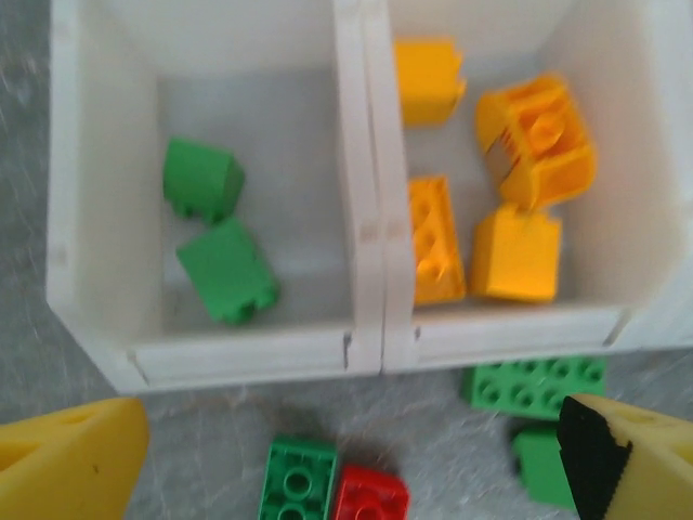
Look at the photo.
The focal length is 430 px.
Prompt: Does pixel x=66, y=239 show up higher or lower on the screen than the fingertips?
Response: Higher

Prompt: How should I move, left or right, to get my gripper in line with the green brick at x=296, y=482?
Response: Left

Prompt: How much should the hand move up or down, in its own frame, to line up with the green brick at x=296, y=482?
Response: Down: 10.8 centimeters

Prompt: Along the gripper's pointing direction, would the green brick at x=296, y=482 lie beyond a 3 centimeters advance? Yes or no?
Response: Yes

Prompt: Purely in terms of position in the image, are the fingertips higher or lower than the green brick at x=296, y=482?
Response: Higher

